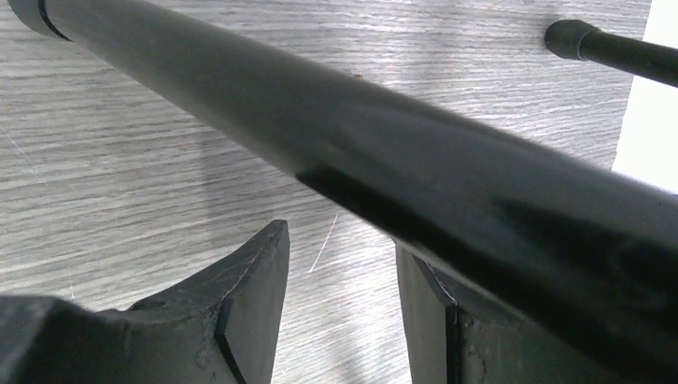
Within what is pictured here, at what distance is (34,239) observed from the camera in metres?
0.121

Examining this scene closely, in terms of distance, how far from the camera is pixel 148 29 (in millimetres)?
80

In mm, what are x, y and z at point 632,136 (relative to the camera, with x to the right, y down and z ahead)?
(215, -40, 287)

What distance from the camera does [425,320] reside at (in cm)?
9.0

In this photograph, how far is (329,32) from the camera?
0.147 m

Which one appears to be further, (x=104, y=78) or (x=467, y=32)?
(x=467, y=32)

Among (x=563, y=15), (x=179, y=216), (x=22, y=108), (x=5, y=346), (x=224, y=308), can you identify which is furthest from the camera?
(x=563, y=15)

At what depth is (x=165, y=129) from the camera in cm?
13.0

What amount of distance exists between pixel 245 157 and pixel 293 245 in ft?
0.142

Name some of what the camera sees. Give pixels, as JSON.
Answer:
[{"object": "glossy black tripod legs", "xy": [401, 156]}]

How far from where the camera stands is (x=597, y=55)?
0.623 feet

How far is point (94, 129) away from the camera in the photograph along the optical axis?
0.120 metres

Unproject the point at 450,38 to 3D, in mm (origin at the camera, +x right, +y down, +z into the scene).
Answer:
(50, -68, 177)

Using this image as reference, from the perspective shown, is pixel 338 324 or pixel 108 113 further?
pixel 338 324

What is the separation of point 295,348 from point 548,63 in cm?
19.9

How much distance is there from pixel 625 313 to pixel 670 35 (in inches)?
12.84

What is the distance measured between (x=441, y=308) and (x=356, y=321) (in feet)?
0.434

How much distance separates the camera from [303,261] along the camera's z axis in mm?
172
